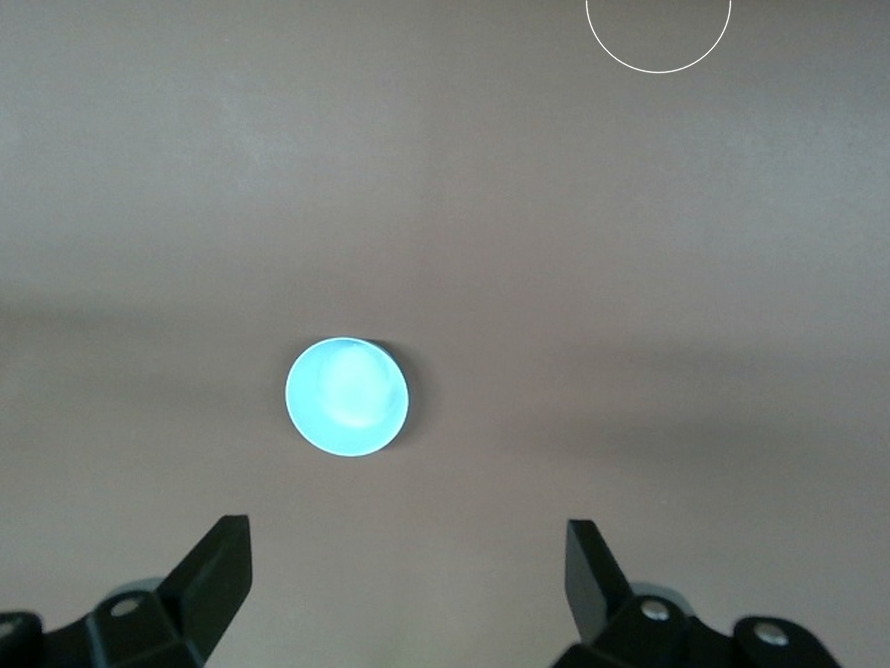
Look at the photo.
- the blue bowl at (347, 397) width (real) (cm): 12.1
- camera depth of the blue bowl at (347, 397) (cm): 55.8
